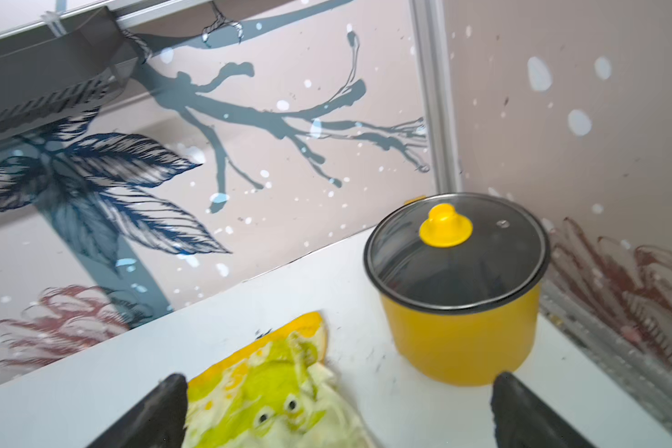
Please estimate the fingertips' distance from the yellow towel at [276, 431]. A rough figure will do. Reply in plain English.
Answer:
Straight-line range from the fingertips to the yellow towel: 29 centimeters.
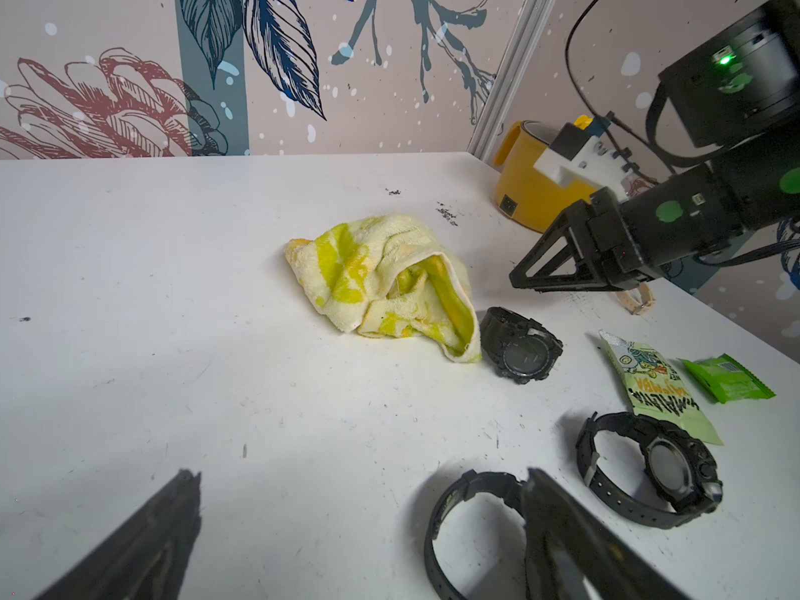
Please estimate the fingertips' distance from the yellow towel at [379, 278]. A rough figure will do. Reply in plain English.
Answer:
Straight-line range from the fingertips to the yellow towel: 23 centimeters.
